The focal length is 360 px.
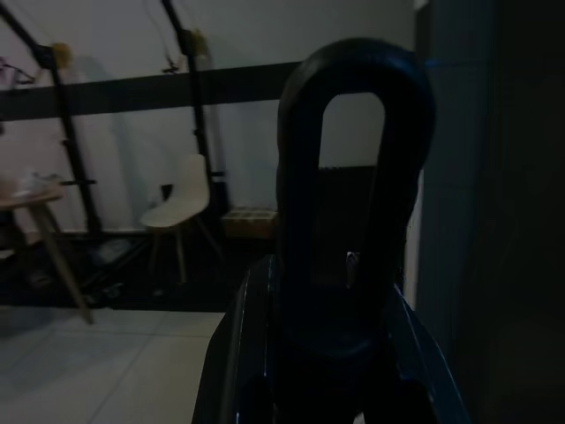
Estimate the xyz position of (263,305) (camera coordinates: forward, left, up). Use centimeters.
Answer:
(7.0, 0.4, -1.8)

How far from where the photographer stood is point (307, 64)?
0.222ft

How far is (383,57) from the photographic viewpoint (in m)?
0.062

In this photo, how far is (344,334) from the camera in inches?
2.66

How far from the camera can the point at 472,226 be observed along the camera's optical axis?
0.941 m

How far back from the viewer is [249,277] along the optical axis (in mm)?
79

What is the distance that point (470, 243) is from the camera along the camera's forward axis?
0.953 m

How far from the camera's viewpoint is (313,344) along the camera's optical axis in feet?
0.219

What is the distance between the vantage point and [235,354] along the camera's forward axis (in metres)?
0.062

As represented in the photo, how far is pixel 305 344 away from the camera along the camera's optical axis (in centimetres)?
6.7
